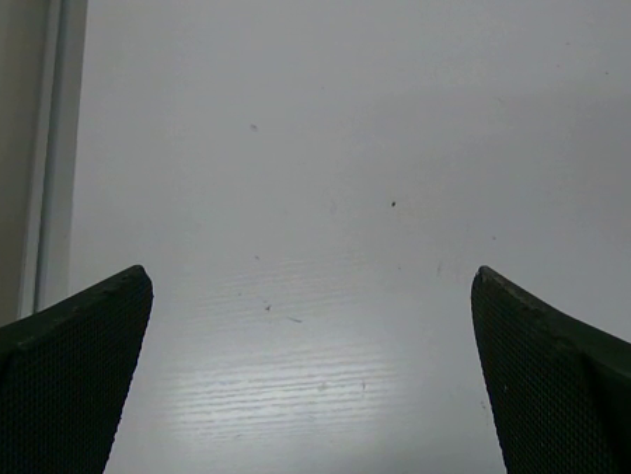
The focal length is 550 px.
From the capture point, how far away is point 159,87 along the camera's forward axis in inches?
19.27

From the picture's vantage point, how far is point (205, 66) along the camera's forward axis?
1.620 ft

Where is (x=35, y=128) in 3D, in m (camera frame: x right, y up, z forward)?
(-0.259, 0.101, 0.509)

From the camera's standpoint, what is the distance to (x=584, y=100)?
18.17 inches

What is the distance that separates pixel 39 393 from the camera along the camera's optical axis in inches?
3.77

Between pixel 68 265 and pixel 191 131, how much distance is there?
0.149 meters

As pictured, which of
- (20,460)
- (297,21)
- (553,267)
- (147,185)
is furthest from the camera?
(297,21)

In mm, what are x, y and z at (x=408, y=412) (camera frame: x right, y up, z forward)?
(65, -123, 389)

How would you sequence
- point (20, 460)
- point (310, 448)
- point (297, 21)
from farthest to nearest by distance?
1. point (297, 21)
2. point (310, 448)
3. point (20, 460)

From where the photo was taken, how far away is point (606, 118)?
0.455 metres

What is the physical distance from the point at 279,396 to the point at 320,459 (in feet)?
0.166

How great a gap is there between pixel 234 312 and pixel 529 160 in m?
0.266

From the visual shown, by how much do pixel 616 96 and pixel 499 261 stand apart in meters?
0.189

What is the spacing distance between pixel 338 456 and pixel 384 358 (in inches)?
2.91

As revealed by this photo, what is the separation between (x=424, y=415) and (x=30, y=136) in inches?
16.52

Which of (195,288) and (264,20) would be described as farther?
(264,20)

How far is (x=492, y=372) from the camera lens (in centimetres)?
12.6

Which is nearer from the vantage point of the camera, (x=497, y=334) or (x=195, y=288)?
(x=497, y=334)

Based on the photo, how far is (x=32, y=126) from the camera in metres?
0.511

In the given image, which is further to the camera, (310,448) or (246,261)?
(246,261)

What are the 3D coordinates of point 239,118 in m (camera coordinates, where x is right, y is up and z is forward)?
(-0.066, 0.103, 0.474)

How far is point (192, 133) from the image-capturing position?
47.1 centimetres

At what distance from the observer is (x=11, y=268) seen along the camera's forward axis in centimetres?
46.6
